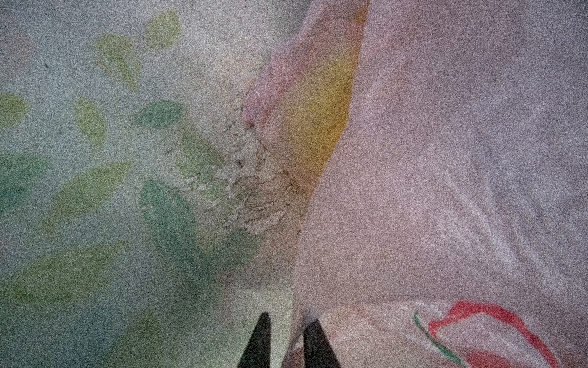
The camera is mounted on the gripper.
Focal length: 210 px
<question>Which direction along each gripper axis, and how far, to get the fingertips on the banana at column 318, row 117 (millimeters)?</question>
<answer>right: 18; up: 76; forward: 53</answer>
